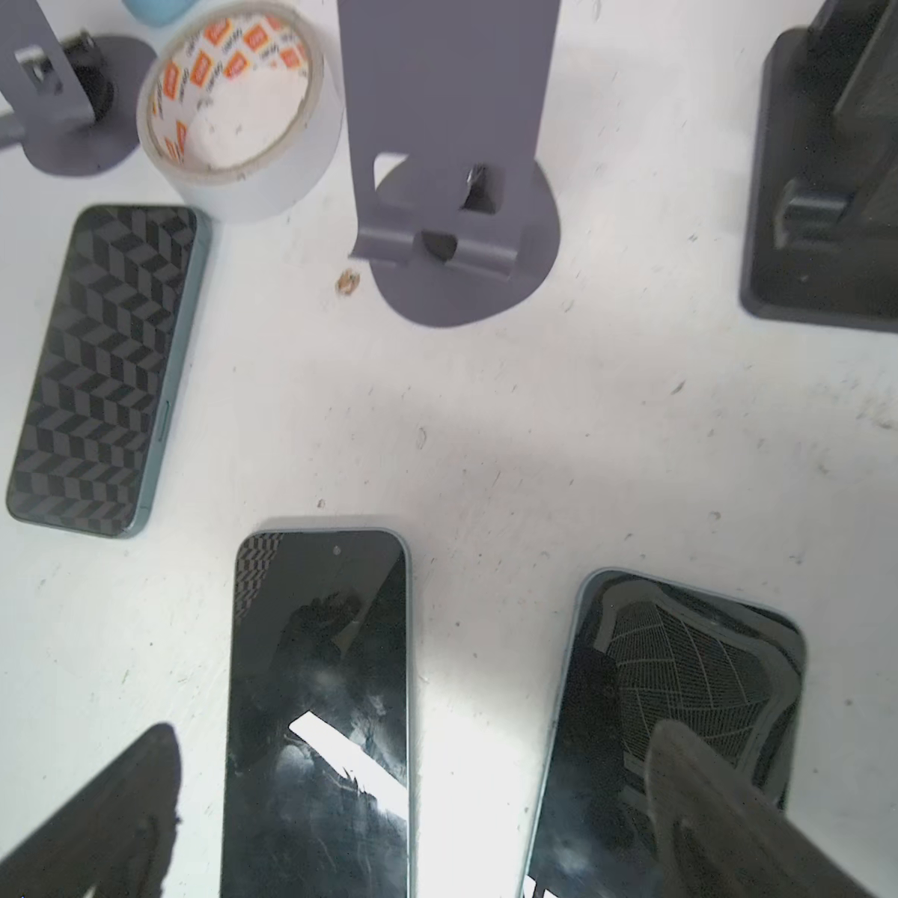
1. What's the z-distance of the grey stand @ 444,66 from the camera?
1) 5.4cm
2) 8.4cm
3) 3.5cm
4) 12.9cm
4)
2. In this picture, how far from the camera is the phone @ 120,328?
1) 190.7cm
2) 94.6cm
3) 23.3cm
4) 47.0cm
3)
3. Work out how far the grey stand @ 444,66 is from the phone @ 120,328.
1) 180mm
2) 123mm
1)
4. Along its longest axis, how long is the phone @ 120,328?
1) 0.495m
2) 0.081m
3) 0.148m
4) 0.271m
3)
